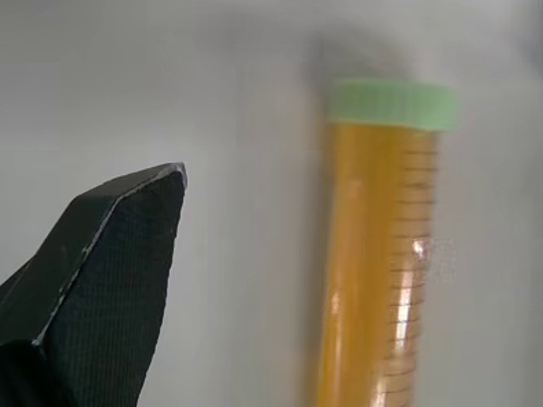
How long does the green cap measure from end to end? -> 35 mm
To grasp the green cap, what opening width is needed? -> 11 mm
